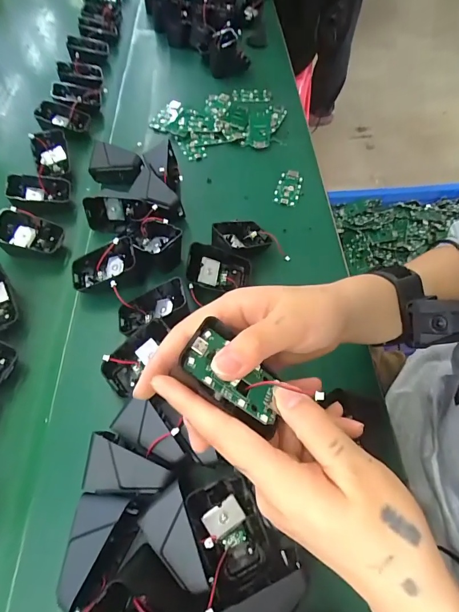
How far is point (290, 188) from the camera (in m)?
0.480
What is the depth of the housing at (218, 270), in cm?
38.4
